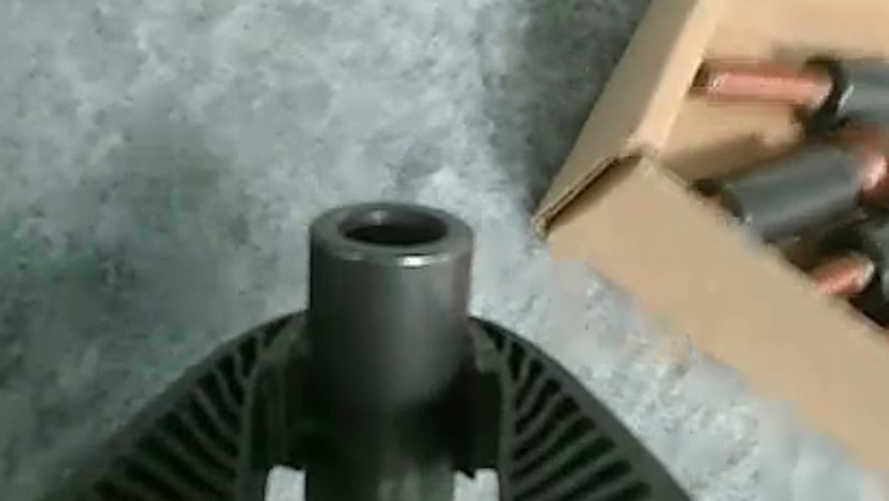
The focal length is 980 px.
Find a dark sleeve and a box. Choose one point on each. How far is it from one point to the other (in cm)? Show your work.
Dark sleeve: pixel (393, 289), depth ≈ 10.7 cm
Box: pixel (738, 289), depth ≈ 17.3 cm
Offset in the image plane ≈ 5.9 cm
Depth offset = 17.3 - 10.7 = 6.6 cm
Straight-line distance = √(offset in the image plane² + depth offset²) = √(5.9² + 6.6²) = 8.9 cm
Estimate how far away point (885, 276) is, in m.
0.200
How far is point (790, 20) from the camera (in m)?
0.243
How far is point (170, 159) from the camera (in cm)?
17.1
